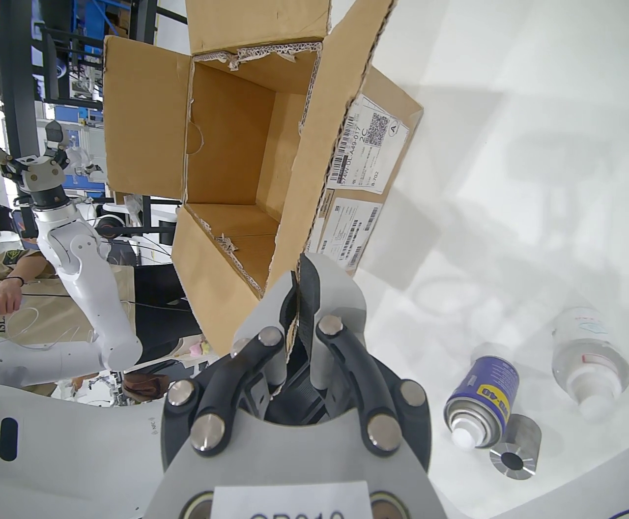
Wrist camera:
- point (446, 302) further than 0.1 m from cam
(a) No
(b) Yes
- (b) Yes
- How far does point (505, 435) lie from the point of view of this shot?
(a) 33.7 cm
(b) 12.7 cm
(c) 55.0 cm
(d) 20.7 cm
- (d) 20.7 cm
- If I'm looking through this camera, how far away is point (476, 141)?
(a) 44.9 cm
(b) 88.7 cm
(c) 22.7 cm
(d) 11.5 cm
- (c) 22.7 cm
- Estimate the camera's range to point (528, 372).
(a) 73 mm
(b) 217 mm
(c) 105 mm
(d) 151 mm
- (b) 217 mm
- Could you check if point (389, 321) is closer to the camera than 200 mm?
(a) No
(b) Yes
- (a) No
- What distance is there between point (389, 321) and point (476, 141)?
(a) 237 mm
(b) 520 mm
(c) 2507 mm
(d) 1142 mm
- (a) 237 mm
